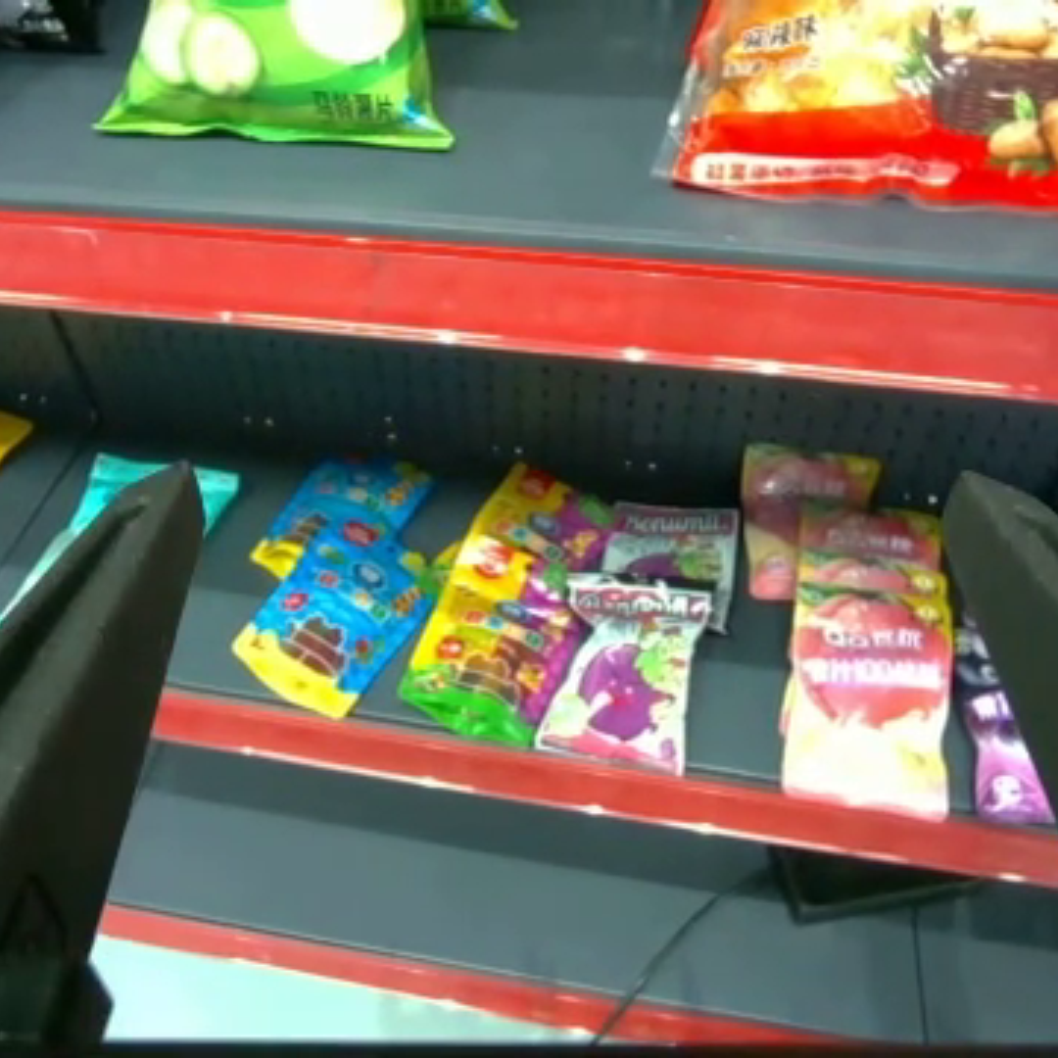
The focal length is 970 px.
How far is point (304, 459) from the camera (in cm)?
89.8
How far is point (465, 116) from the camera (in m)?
0.471
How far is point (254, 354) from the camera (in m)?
0.865
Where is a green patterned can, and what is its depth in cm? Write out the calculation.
Position in the image: (257, 69)
Edge pixels: (127, 74), (427, 74)
Span in pixels = 427 - 127 = 300 px
Actual span ≈ 14.0 cm
Distance = focal length * actual span / span in pixels = 970 * 14.0 / 300 = 45.3 cm
